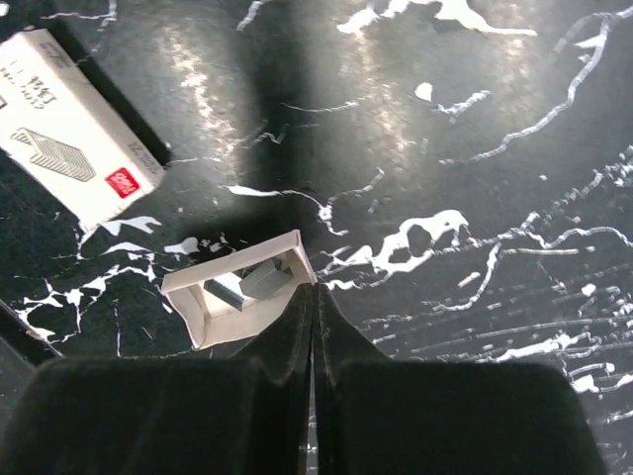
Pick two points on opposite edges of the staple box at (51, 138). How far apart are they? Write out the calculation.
Real size ≈ 3.3 cm
Edge pixels: (20, 165), (101, 96)
Size in pixels = sqrt((101 - 20)^2 + (165 - 96)^2) = 106 px
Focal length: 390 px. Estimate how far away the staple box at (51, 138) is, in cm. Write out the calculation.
Depth = focal length * real size / size in pixels = 390 * 3.3 / 106 = 12.1 cm
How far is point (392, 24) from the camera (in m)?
0.12
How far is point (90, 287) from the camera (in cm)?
16.9
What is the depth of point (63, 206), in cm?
14.8
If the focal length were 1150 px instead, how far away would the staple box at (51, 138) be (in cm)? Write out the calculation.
Depth = focal length * real size / size in pixels = 1150 * 3.3 / 106 = 35.8 cm
